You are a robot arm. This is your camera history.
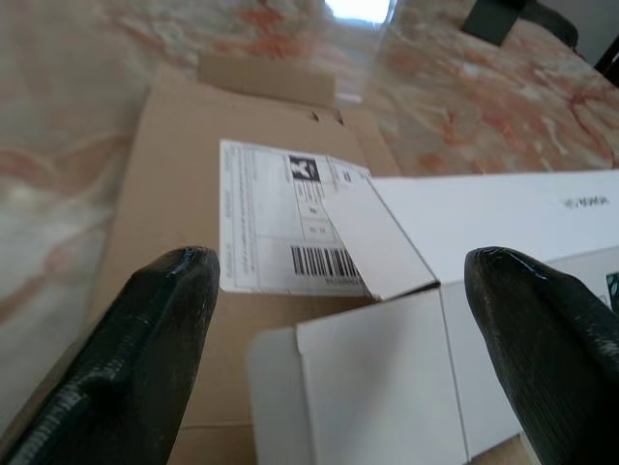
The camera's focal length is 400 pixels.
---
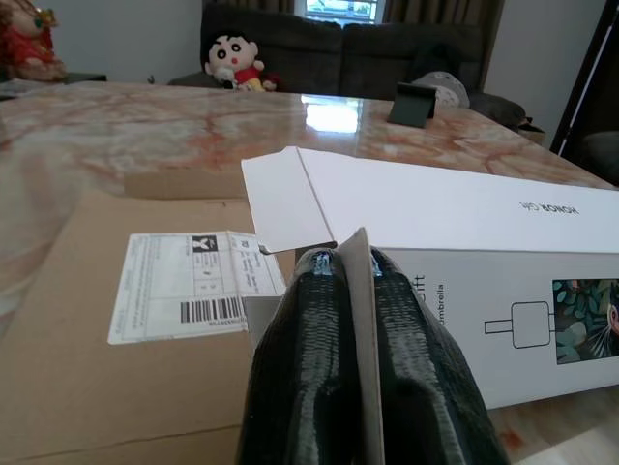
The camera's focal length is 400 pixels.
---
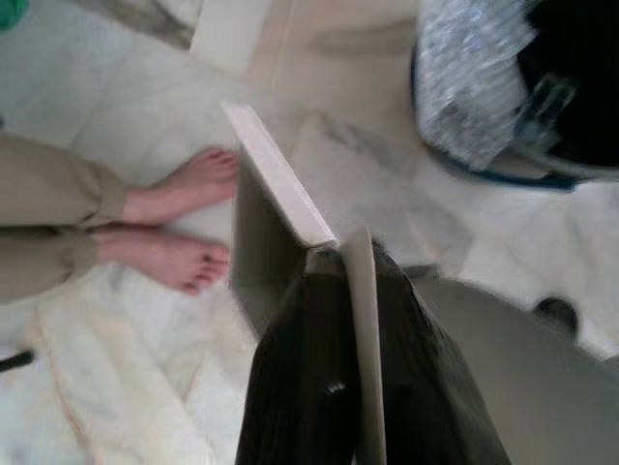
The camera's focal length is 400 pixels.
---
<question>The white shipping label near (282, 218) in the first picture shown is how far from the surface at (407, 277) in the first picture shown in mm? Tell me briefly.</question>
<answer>Close to 77 millimeters.</answer>
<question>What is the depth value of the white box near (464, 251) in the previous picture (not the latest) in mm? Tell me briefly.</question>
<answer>142 millimeters, roughly.</answer>
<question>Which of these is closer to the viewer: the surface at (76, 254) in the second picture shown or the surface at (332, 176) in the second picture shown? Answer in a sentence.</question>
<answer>Pretty sure it's the surface at (332, 176) in the second picture shown.</answer>
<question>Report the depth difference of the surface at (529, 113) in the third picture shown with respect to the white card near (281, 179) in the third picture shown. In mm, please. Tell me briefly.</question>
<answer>About 461 millimeters further away.</answer>
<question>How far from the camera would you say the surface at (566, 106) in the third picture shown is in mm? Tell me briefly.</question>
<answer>Looks like 561 millimeters.</answer>
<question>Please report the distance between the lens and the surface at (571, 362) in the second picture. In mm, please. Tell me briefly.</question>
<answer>Around 163 millimeters.</answer>
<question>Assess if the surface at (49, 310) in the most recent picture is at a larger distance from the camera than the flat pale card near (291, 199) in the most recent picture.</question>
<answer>Yes.</answer>
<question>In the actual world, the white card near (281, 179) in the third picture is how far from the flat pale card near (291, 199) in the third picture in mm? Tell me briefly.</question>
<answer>approx 9 millimeters</answer>
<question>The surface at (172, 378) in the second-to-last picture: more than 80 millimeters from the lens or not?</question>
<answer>Yes.</answer>
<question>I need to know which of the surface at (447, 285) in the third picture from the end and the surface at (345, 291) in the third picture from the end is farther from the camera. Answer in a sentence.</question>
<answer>The surface at (345, 291) in the third picture from the end is the farther one.</answer>
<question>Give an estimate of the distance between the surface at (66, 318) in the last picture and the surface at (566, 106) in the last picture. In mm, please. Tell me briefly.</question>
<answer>Around 897 millimeters, point to point.</answer>
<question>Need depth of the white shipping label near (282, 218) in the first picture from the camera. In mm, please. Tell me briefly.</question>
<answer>Maybe 190 millimeters.</answer>
